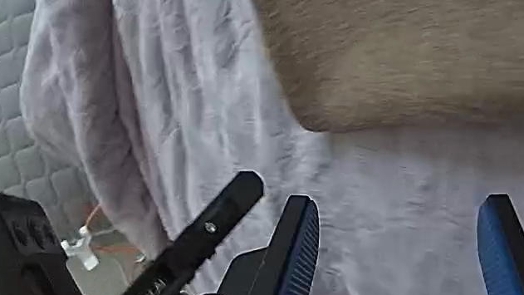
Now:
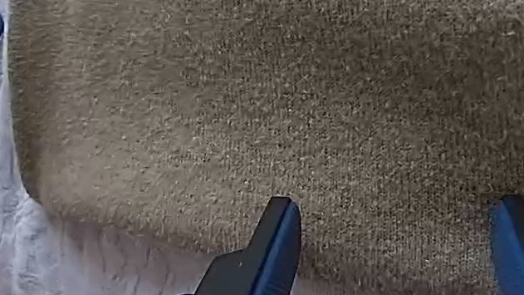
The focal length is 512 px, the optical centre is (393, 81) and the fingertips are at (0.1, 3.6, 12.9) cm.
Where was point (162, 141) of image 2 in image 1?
out of view
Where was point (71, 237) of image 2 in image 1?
[358, 157]
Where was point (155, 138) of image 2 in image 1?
out of view
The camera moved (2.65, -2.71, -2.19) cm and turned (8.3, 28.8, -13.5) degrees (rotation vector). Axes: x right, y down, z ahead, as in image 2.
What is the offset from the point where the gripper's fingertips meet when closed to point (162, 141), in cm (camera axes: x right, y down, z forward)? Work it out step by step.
Match in image 1: out of view, so can't triangulate
Depth by eye ≈ 15.3 cm
Right of the camera ≈ -7.5 cm
Down from the camera ≈ 2.0 cm
Offset = (right, down, depth) − fingertips = (-7.5, 2.0, 15.3) − (0.1, 3.6, 12.9) = (-7.6, -1.6, 2.4) cm
Between the fingers? no
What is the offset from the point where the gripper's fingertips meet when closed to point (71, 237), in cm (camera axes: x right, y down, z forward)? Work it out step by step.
Match in image 1: (358, 157)
Lens distortion: too large to triangulate
Depth by eye ≈ 19.1 cm
Right of the camera ≈ -14.6 cm
Down from the camera ≈ 7.1 cm
Offset = (right, down, depth) − fingertips = (-14.6, 7.1, 19.1) − (0.1, 3.6, 12.9) = (-14.7, 3.5, 6.2) cm
Between the fingers? no
